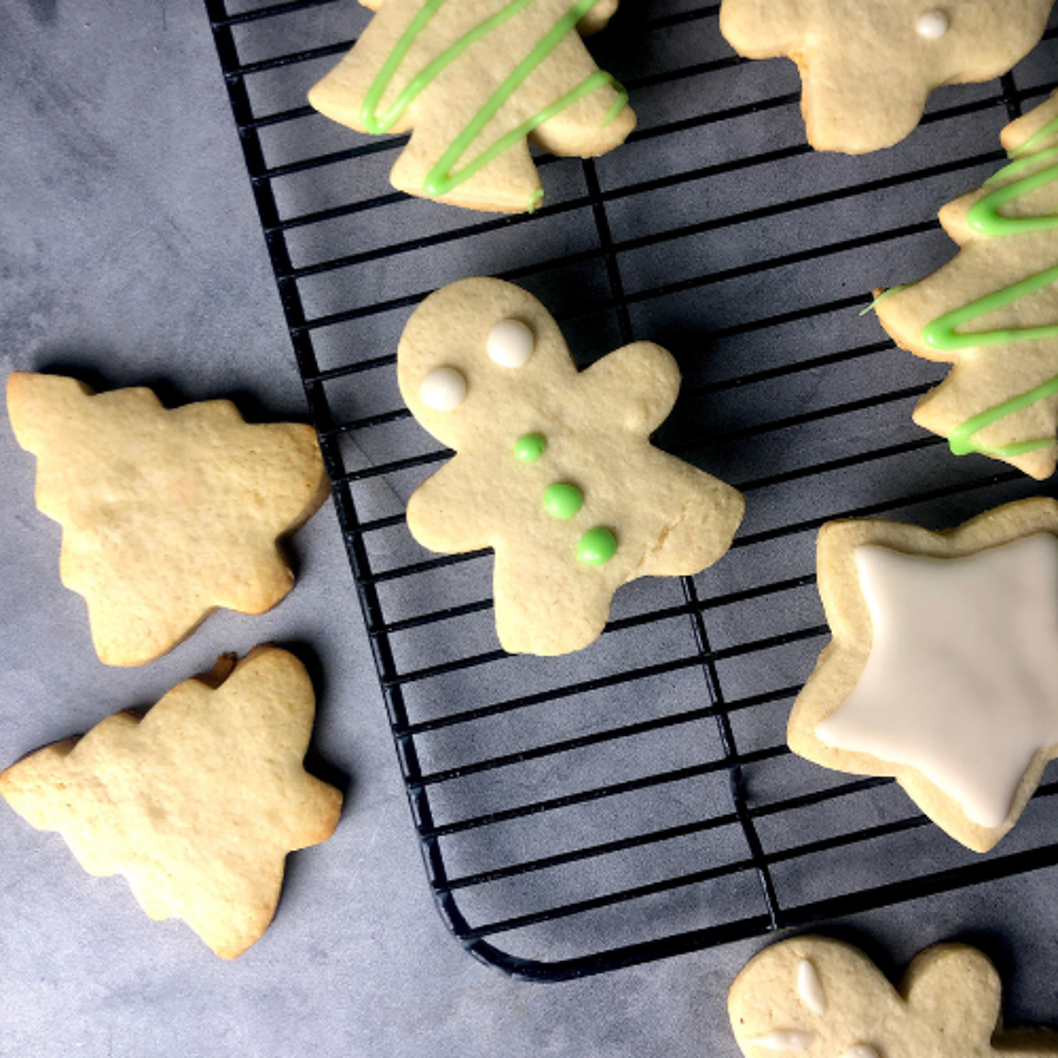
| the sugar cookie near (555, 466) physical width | 0.065 m |
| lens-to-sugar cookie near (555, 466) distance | 0.312 m |
